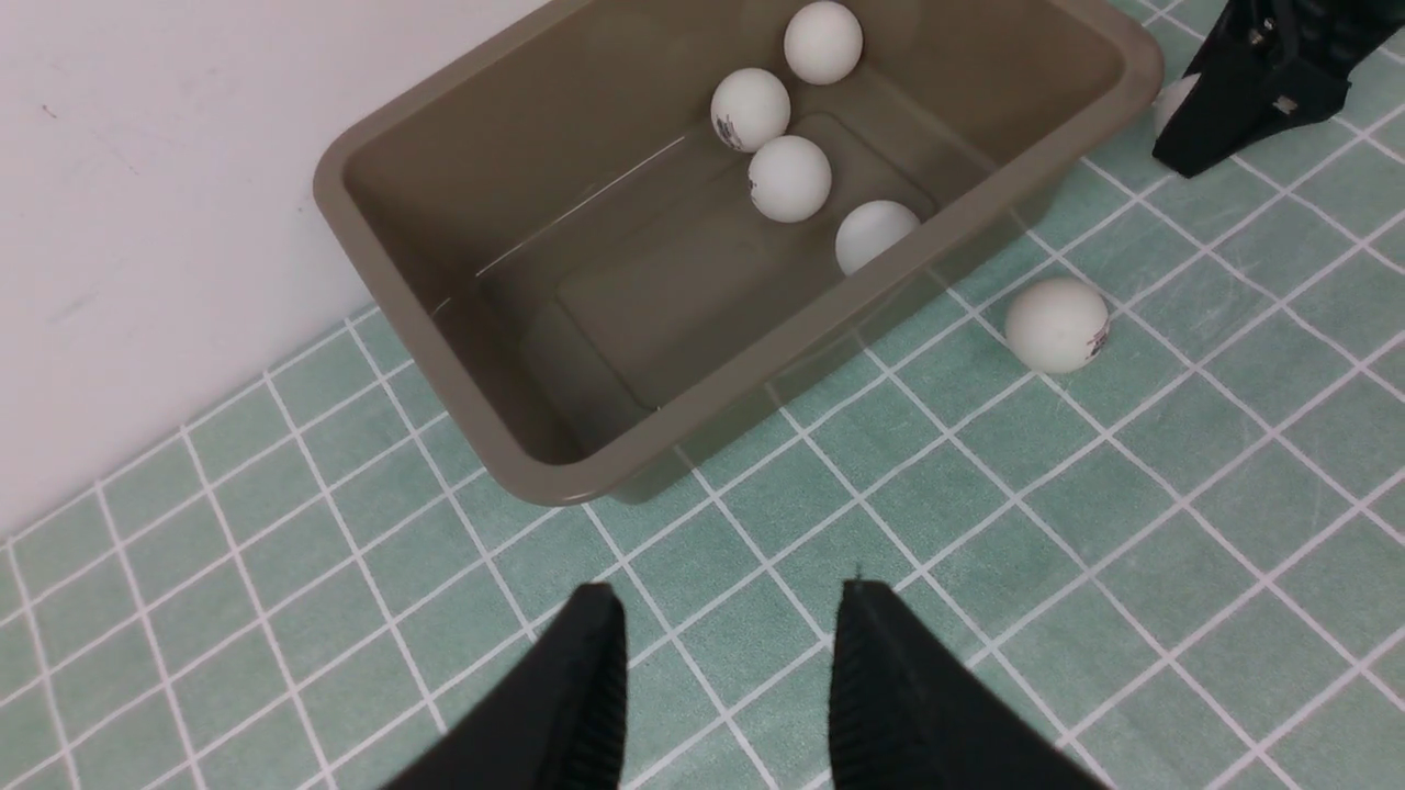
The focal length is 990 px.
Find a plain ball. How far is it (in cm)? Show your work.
Location: (1056, 319)
Endpoints: (1057, 279), (1057, 373)
Apparent size = 373 - 279 = 94 px
Physical size ≈ 3.8 cm
Depth = focal length · physical size / apparent size = 990 · 3.8 / 94 = 40.0 cm
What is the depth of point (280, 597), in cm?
44.6
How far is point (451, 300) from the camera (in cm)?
46.2
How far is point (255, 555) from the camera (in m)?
0.459
